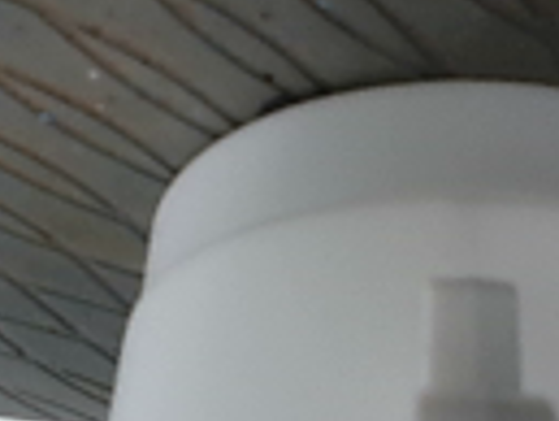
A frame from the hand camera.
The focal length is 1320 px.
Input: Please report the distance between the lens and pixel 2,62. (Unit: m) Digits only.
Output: 0.113
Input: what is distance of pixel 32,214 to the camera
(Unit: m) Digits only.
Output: 0.135
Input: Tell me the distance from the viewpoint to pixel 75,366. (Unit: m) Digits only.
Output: 0.166
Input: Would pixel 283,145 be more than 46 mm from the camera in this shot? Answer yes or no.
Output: yes
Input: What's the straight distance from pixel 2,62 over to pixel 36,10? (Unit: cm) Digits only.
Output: 0.8
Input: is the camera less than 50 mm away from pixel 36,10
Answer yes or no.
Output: no
